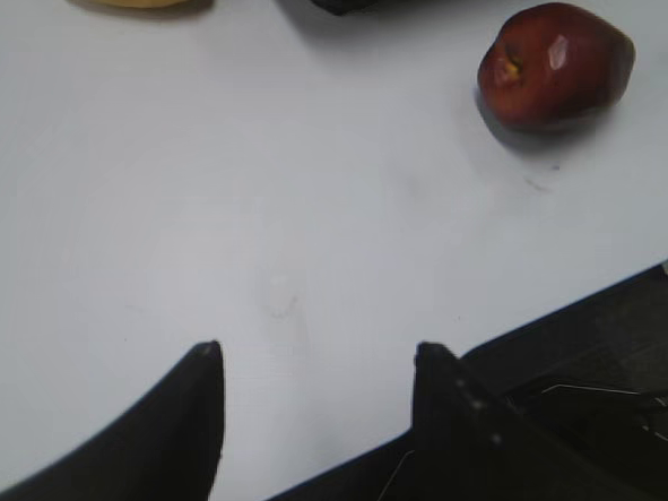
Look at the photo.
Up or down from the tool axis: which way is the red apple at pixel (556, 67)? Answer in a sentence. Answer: Go up.
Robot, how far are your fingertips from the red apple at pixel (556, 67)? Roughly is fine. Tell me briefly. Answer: 256 millimeters away.
